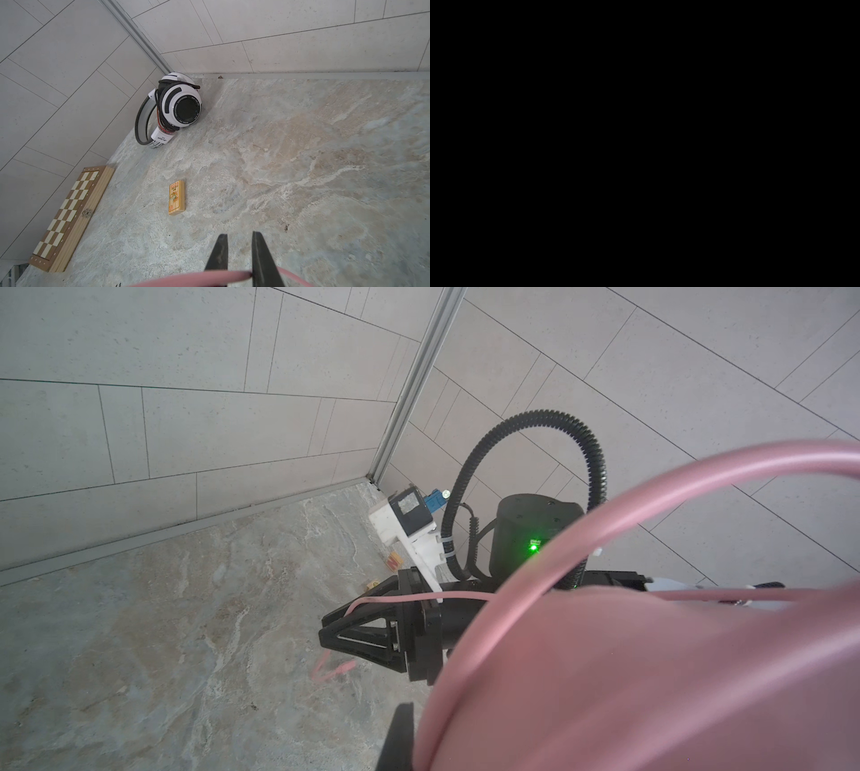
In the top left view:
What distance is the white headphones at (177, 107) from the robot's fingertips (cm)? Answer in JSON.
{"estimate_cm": 35.8}

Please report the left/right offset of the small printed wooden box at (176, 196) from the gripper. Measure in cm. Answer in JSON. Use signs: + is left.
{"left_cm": 12.0}

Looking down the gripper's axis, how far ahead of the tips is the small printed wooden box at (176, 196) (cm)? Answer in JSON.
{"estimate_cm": 20.3}

